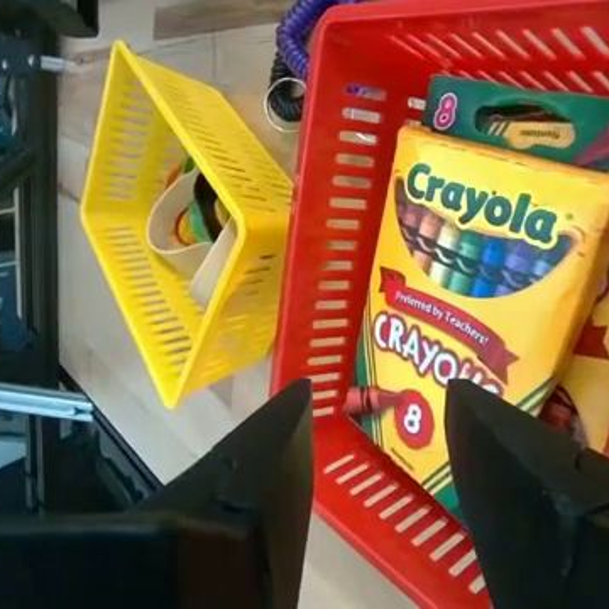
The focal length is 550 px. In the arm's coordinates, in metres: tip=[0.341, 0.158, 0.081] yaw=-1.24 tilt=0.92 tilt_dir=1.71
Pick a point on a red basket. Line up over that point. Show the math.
Red basket: pixel (344, 305)
Spot straight below the gripper: (521, 357)
Error right in the image ≈ -0.074 m
Error up in the image ≈ 0.000 m
Image right, in the arm's axes = (cos(yaw), sin(yaw)) = (cos(-1.24), sin(-1.24)) = (0.325, -0.946)
Image up, in the arm's axes = (-sin(yaw), cos(yaw)) = (0.946, 0.325)
Move = error right × image right + error up × image up = -0.074 × (0.325, -0.946) + 0.000 × (0.946, 0.325) = (-0.024, 0.070) m
New position = tip + move = (0.341, 0.158) + (-0.024, 0.070) = (0.317, 0.228) m
Length of the move = √((-0.024)² + 0.070²) = 0.074 m
Already lined up (within 0.02 m)? 0.074 ≥ 0.02, so no
